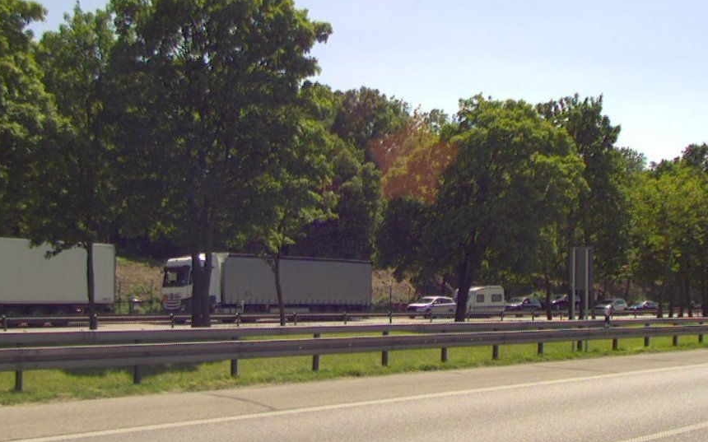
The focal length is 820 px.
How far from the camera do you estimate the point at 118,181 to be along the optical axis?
90.4 ft

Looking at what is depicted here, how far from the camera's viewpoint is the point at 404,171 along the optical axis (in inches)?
1531

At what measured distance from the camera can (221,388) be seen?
1273 cm

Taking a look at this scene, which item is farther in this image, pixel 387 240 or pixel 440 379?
pixel 387 240

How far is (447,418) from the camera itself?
32.8 feet

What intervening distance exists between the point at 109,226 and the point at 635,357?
14723mm

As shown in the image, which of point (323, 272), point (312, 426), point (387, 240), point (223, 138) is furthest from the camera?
point (323, 272)

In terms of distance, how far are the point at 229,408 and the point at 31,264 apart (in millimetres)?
29792

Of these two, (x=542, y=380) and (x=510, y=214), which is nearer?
(x=542, y=380)

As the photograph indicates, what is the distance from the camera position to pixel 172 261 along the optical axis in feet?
150

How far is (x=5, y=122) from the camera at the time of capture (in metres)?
17.6

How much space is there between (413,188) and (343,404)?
1132 inches

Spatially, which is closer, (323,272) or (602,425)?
(602,425)

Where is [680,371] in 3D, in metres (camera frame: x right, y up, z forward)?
(6.62, -2.98, 17.06)

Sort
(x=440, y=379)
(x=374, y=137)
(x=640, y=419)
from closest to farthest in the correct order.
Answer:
(x=640, y=419)
(x=440, y=379)
(x=374, y=137)

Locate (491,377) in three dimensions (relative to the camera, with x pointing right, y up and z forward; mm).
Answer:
(2550, -2812, 15301)

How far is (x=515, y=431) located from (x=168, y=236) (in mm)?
17356

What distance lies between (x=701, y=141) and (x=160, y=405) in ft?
197

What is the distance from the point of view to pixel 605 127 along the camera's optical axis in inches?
1769

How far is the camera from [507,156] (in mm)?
34546

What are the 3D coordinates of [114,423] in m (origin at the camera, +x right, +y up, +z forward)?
(-2.79, -2.26, 9.18)

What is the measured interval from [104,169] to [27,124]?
24.9ft

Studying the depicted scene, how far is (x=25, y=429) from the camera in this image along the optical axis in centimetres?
857
